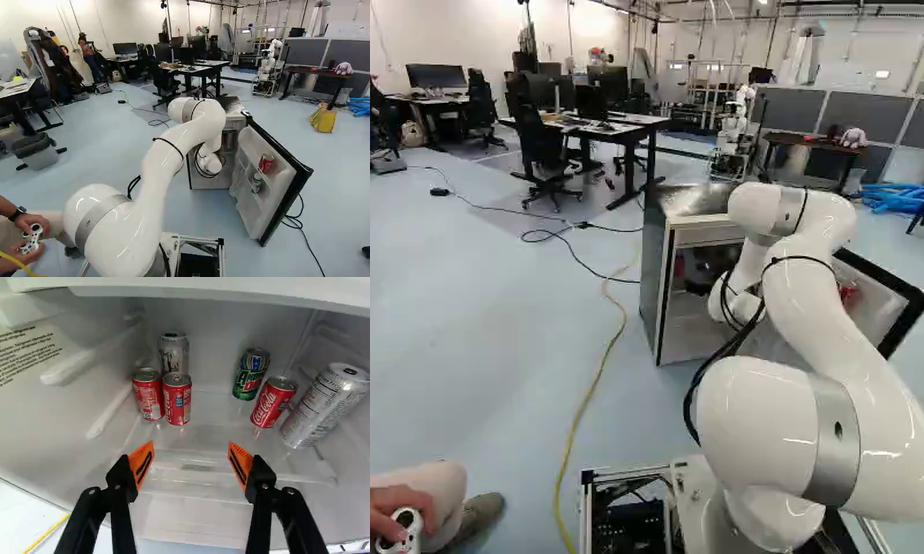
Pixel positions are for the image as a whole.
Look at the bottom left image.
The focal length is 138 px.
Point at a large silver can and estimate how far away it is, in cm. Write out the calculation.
Pixel: (324, 406)
Edges: (307, 390), (339, 420)
Size in the image = √((339 − 307)² + (420 − 390)²) = 44 px
Real size ≈ 6.7 cm
Distance from the camera = focal length × real size ÷ size in the image = 138 × 6.7 ÷ 44 = 21.0 cm
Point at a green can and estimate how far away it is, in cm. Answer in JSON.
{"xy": [251, 376], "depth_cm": 32.8}
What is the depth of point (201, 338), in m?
0.337
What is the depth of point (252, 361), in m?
0.310
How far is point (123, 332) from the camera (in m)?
0.240
